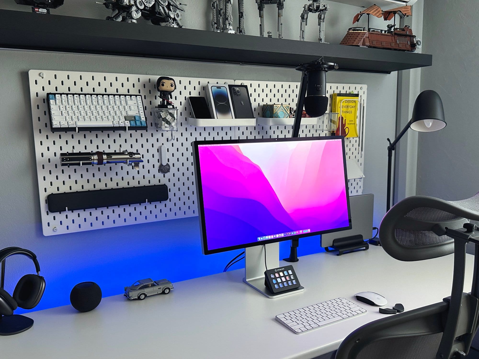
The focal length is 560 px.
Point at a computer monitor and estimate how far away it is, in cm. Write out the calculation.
Position in the image: (270, 190)
Endpoints: (198, 198), (346, 181)
Apparent span = sqrt((346 - 198)^2 + (198 - 181)^2) = 149 px
Physical span ≈ 52.8 cm
Distance from the camera = focal length * physical span / apparent span = 560 * 52.8 / 149 = 198.4 cm
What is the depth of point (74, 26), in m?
1.709
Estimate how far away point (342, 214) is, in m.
2.119
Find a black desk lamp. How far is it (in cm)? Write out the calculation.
Position in the image: (418, 123)
Endpoints: (386, 210), (437, 93)
Apparent span = sqrt((437 - 386)^2 + (210 - 93)^2) = 128 px
Physical span ≈ 51.8 cm
Distance from the camera = focal length * physical span / apparent span = 560 * 51.8 / 128 = 226.6 cm
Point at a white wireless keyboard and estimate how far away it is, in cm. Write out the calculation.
Position in the image: (95, 112)
Endpoints: (48, 110), (144, 113)
Apparent span = sqrt((144 - 48)^2 + (113 - 110)^2) = 96 px
Physical span ≈ 33.4 cm
Distance from the camera = focal length * physical span / apparent span = 560 * 33.4 / 96 = 194.8 cm
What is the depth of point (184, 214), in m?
2.190
